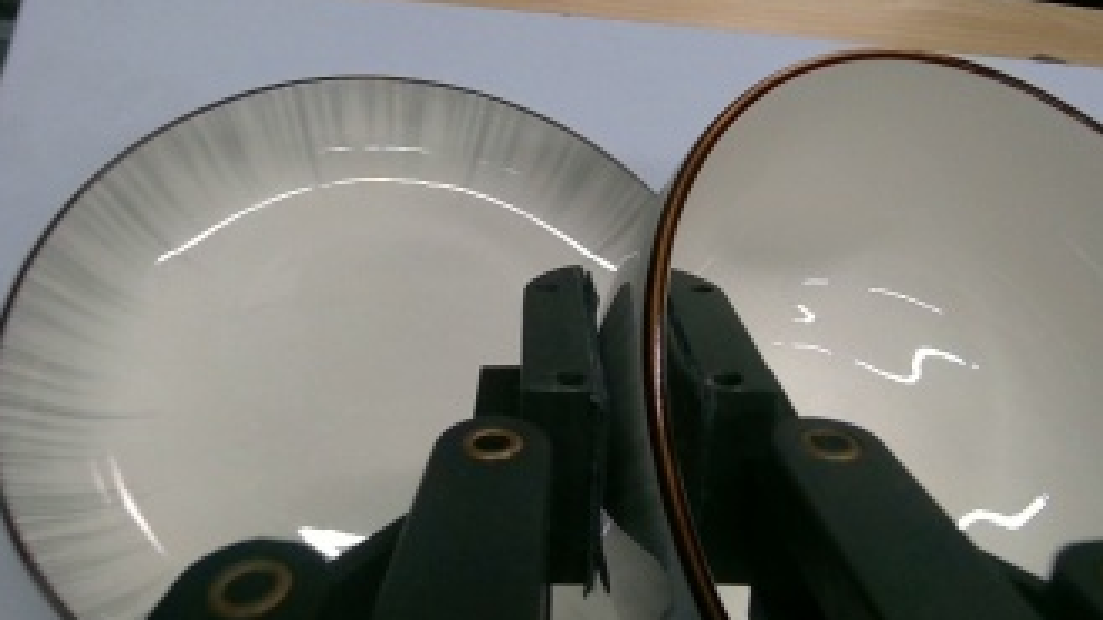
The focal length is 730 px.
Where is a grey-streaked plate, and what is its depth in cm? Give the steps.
Pixel: (300, 340)
Endpoints: (40, 577), (471, 94)
Size in pixels = sqrt((471 - 40)^2 + (577 - 94)^2) = 647 px
Actual size ≈ 16.7 cm
Distance = focal length * actual size / size in pixels = 730 * 16.7 / 647 = 18.8 cm
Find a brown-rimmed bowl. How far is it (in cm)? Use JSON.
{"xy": [970, 373], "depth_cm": 13.6}
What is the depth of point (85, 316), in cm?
17.4
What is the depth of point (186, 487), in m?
0.170
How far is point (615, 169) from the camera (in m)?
0.231
